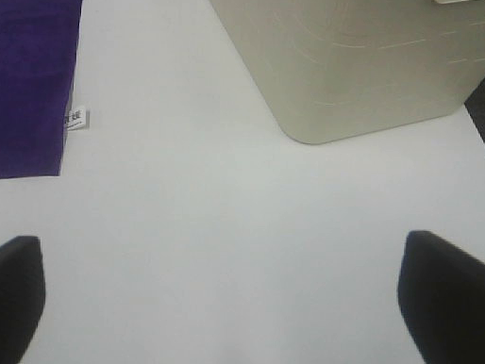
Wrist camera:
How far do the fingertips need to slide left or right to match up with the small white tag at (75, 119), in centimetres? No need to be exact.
left 13 cm

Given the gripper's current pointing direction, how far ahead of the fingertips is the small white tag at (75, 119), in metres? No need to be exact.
0.34 m

